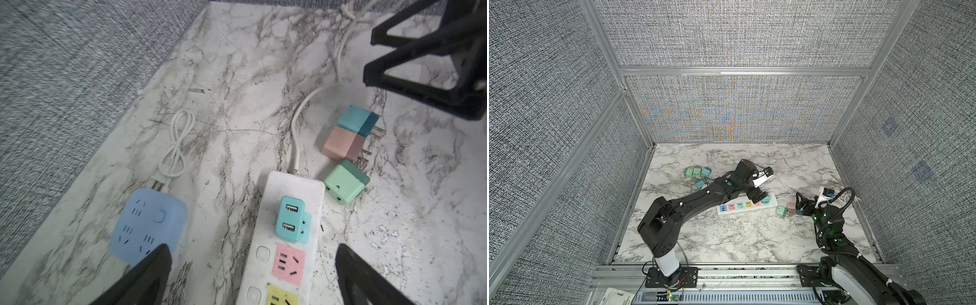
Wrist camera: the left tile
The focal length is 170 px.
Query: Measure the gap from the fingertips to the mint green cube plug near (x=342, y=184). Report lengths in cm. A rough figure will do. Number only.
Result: 17
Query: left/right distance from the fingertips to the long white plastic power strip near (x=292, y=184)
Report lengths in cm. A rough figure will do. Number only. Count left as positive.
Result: -6
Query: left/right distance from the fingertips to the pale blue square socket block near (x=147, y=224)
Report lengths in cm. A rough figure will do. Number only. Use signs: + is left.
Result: 14
